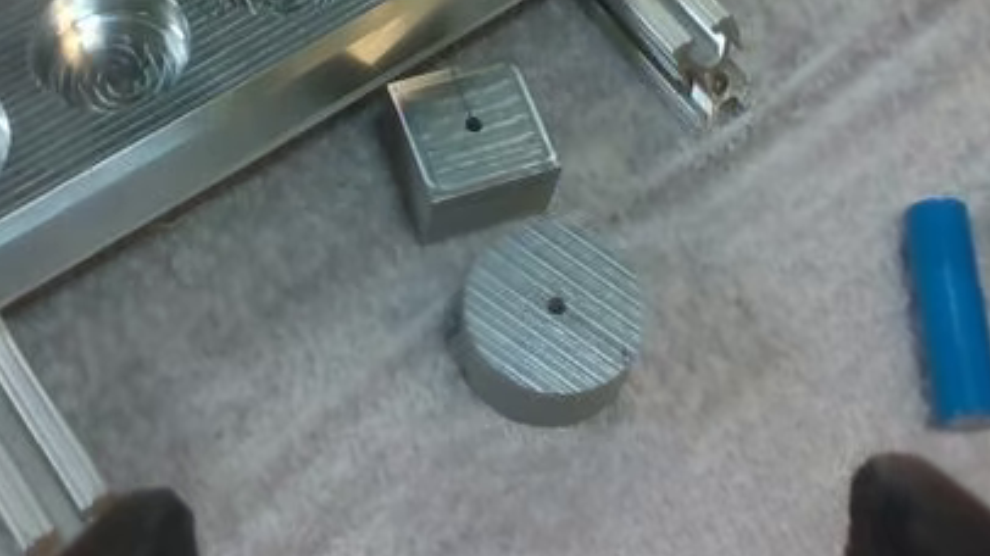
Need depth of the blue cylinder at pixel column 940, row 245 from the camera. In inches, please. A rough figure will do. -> about 17 inches
